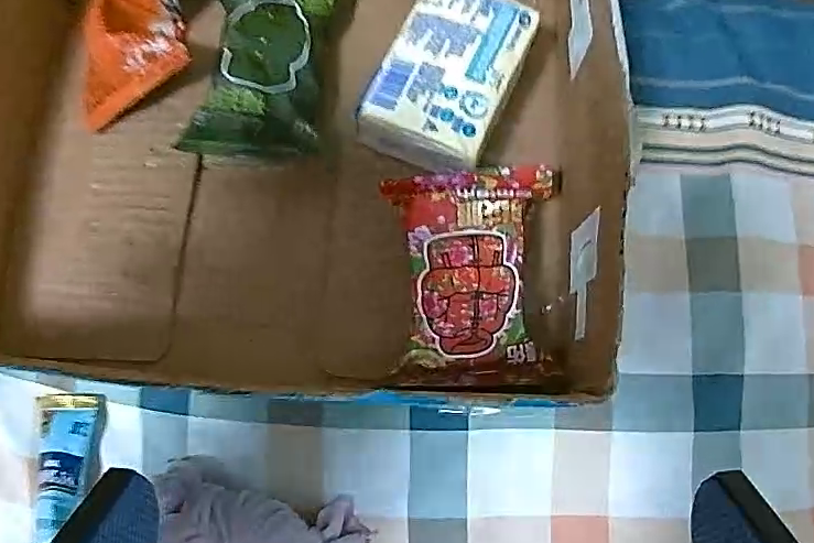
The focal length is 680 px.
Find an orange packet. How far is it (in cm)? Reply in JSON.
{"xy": [131, 40], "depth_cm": 32.9}
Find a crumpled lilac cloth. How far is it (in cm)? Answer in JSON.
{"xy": [252, 530], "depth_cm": 28.7}
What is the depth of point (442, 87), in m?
0.311
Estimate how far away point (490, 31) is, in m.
0.316
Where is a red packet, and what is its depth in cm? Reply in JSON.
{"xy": [469, 277], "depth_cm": 30.9}
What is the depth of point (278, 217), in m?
0.350
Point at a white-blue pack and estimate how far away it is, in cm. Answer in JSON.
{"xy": [451, 67], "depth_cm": 31.2}
